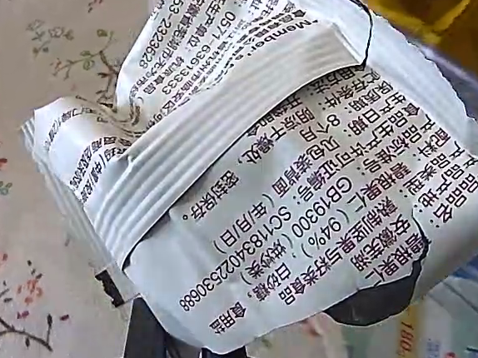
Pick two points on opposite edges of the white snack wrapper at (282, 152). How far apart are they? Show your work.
Physical size ≈ 6.2 cm
Opposite edges: (157, 317), (384, 19)
Apparent size = √((384 − 157)² + (317 − 19)²) = 375 px
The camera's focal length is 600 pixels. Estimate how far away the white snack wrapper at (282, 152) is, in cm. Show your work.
Distance from the camera = focal length × physical size ÷ apparent size = 600 × 6.2 ÷ 375 = 9.9 cm
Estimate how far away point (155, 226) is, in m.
0.097
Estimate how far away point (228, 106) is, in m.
0.095
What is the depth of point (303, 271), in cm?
8.9
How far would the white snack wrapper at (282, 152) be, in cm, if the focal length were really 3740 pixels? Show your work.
Distance from the camera = focal length × physical size ÷ apparent size = 3740 × 6.2 ÷ 375 = 61.8 cm
